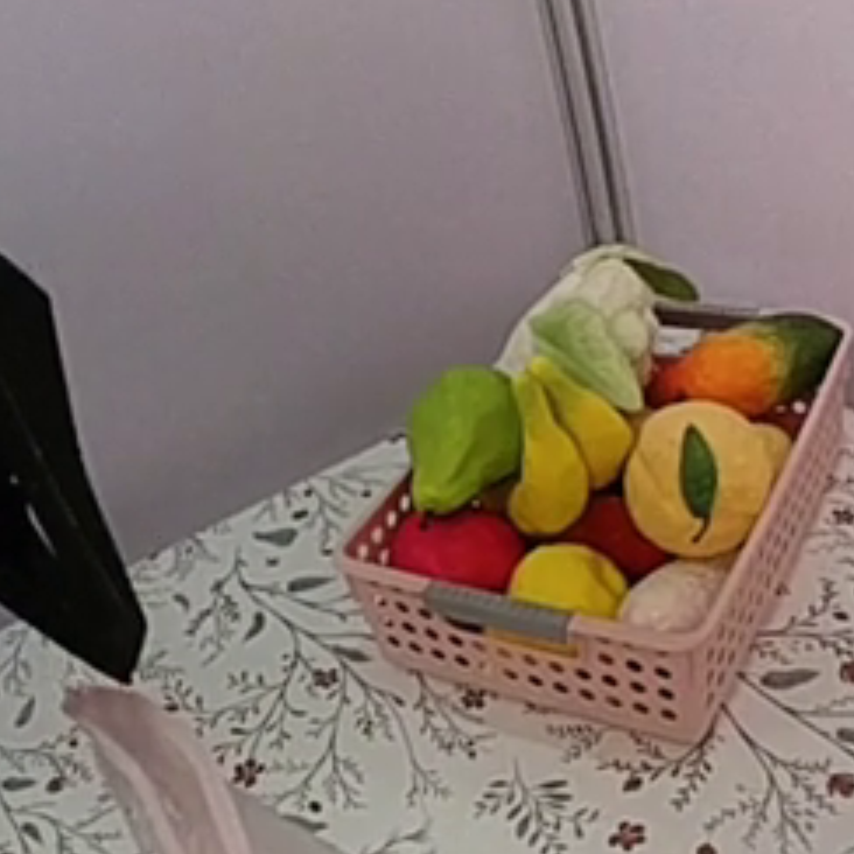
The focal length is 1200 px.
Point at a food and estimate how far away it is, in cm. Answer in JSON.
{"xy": [698, 481], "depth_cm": 53.8}
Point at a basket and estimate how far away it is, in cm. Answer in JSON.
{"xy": [558, 659], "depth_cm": 56.5}
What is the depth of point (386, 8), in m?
0.789
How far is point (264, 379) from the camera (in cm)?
86.9
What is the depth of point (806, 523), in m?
0.643
